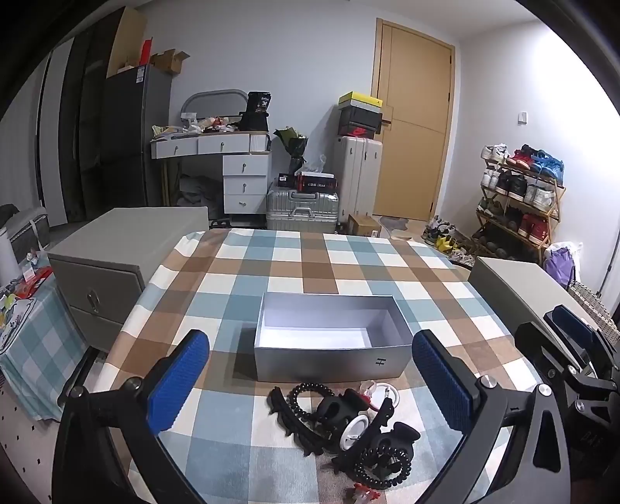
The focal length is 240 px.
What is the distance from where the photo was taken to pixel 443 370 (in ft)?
0.242

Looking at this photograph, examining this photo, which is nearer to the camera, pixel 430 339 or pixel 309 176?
pixel 430 339

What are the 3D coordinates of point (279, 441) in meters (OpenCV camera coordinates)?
(-0.031, 0.177, 0.191)

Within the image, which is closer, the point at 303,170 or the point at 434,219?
the point at 303,170

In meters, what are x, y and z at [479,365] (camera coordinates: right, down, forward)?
(0.263, 0.156, 0.278)

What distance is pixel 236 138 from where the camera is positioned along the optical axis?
1.451 metres

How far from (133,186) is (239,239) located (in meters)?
1.665

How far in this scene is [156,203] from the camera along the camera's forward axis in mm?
1705

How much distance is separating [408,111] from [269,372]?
243.5 centimetres

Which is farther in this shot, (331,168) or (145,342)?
(331,168)

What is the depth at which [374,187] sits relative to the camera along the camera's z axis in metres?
1.692

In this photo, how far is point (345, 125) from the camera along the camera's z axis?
162.6 cm

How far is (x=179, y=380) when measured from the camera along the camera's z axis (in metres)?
0.073

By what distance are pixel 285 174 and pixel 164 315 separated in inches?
59.00

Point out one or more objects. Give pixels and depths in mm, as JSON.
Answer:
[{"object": "checked tablecloth", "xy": [310, 263], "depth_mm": 510}, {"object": "grey cabinet", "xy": [116, 263], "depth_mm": 353}, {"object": "open silver box", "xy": [329, 363], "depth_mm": 241}]

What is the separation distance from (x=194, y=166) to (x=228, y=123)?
1.894ft

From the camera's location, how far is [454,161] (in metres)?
1.990

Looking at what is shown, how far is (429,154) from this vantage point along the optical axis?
2025 millimetres
